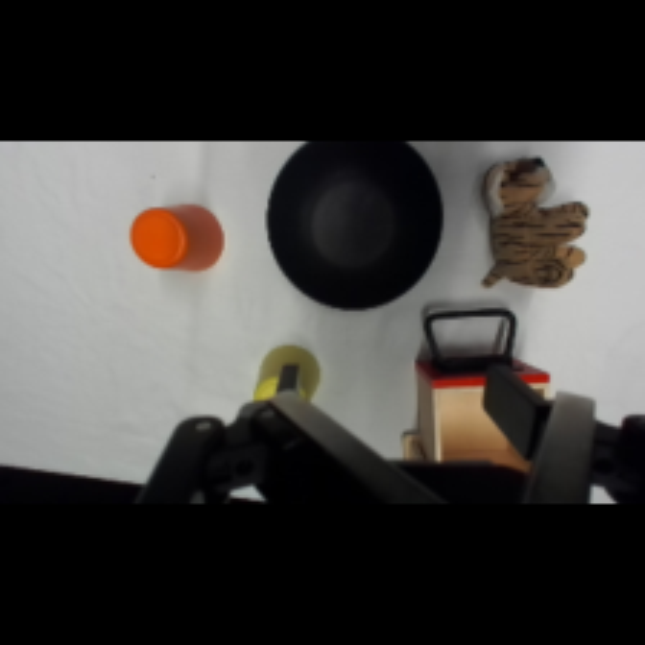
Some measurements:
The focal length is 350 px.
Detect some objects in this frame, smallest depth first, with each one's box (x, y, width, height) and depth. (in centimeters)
orange cup: [130, 204, 95, 67]; 34.5 cm
tiger plush toy: [484, 158, 106, 130]; 36.7 cm
black bowl: [268, 141, 175, 170]; 40.7 cm
wooden box: [418, 360, 132, 112]; 45.6 cm

